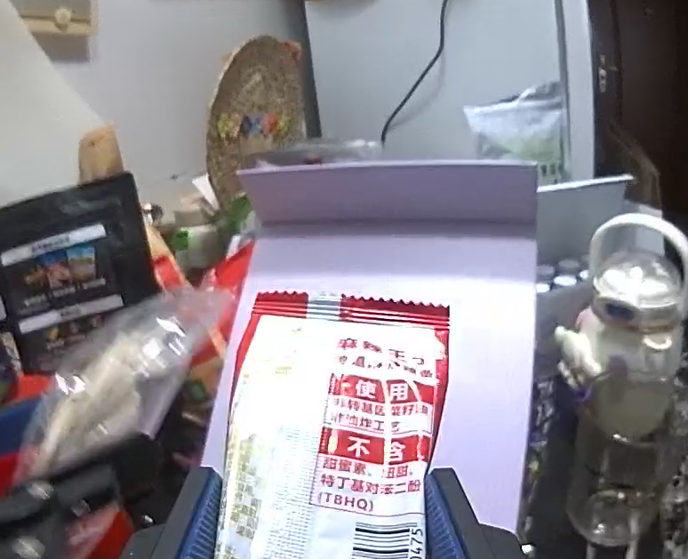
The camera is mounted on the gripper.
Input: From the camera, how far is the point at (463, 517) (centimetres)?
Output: From the viewpoint of this photo, the point at (463, 517) is 9.7 centimetres away.
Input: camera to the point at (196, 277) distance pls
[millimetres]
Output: Looking through the camera, the point at (196, 277) is about 686 millimetres away.
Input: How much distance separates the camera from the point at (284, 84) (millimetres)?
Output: The point at (284, 84) sits 724 millimetres from the camera.
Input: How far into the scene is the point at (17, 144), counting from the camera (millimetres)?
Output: The range from the camera to the point at (17, 144) is 481 millimetres.
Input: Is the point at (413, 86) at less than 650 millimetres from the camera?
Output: No
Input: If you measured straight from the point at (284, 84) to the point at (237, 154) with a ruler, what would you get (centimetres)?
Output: distance from the point at (284, 84) to the point at (237, 154) is roughly 14.9 centimetres
